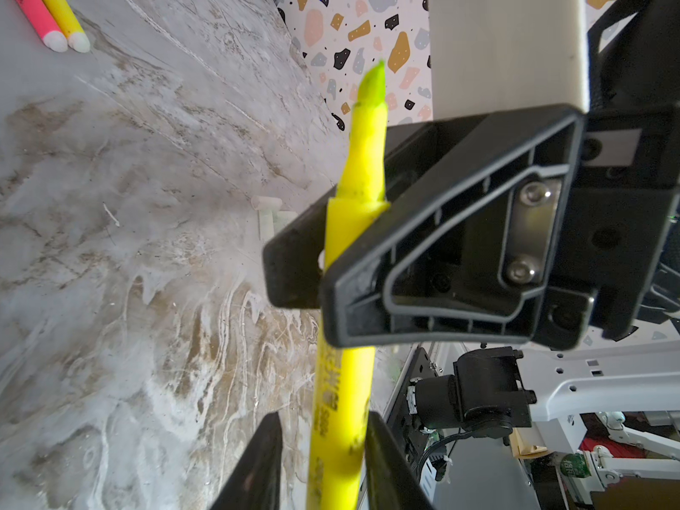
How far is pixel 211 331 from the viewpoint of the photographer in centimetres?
23.3

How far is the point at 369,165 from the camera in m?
0.07

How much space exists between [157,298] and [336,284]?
206 millimetres

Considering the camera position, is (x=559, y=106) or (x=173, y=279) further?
(x=173, y=279)

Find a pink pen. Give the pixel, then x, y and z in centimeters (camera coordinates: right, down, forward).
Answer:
(38, 19), at (-22.9, -16.7, 21.4)

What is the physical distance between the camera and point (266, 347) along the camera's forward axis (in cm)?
26.9

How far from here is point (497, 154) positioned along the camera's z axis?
0.07m

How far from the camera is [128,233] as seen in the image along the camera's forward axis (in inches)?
8.40

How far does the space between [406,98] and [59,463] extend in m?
0.69

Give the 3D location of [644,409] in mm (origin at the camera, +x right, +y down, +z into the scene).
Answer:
(302, 144, 294)

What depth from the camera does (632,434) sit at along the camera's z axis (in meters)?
0.93

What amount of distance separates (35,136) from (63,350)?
0.466 feet

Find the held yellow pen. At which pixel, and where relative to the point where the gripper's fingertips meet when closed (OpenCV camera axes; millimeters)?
(342,398), offset (6, -19, -17)

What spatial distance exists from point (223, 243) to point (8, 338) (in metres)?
0.16

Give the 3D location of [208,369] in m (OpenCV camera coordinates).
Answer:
(-0.105, 0.085, 0.219)

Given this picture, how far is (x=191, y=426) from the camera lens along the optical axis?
0.20m

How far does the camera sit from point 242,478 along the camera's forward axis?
0.06 metres

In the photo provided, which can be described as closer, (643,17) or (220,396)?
(643,17)

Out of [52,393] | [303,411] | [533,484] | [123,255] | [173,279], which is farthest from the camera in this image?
[533,484]
